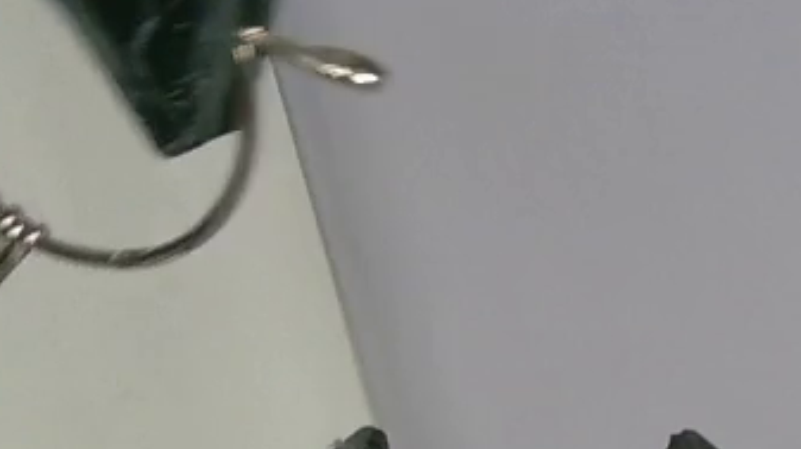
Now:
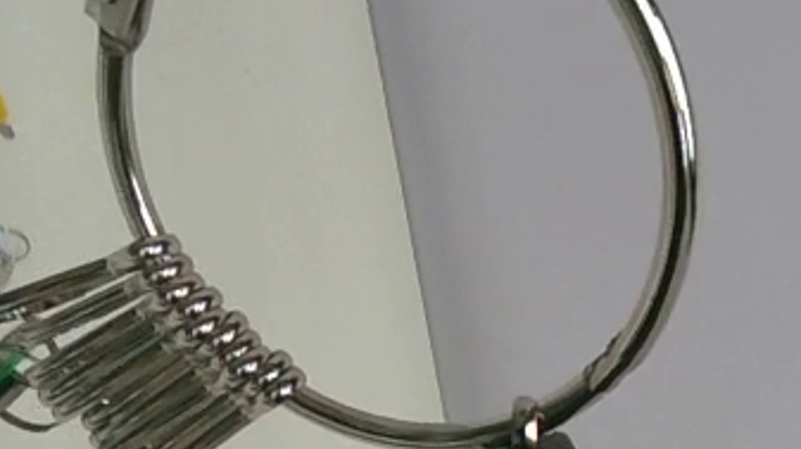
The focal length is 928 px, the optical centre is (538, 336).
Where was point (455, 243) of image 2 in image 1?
[367, 208]
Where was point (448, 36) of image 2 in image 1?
[341, 11]
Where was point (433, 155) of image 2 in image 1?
[339, 126]
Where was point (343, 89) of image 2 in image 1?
hidden
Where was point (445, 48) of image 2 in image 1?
[340, 22]
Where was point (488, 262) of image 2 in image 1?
[399, 223]
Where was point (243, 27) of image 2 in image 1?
hidden
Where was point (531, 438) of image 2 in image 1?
on the gripper
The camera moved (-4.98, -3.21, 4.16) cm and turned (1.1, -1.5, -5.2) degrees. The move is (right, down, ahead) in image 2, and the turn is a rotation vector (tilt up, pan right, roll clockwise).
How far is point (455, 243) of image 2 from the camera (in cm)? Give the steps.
Same point in image 1: (367, 208)
Lens distortion: small
With the camera's turn undone = (367, 208) rotated by (-1.1, 1.5, 5.2) degrees = (404, 213)
Disparity in x = 404 - 455 = -51 px
Pixels from centre = 404 - 538 = -134 px
Depth = (focal length × move right - pixels from centre × move ahead) / disparity = (928 × (-4.98) - (-134) × 4.16) / (-51) = (-4621.44 - (-557.44)) / (-51) = -4064 / (-51) = 79.7 cm
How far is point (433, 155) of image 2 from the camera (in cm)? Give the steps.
Same point in image 1: (339, 126)
Lens distortion: small
With the camera's turn undone = (339, 126) rotated by (-1.1, 1.5, 5.2) degrees = (384, 130)
Disparity in x = 384 - 433 = -49 px
Pixels from centre = 384 - 538 = -154 px
Depth = (focal length × move right - pixels from centre × move ahead) / disparity = (928 × (-4.98) - (-154) × 4.16) / (-49) = (-4621.44 - (-640.64)) / (-49) = -3980.8 / (-49) = 81.2 cm
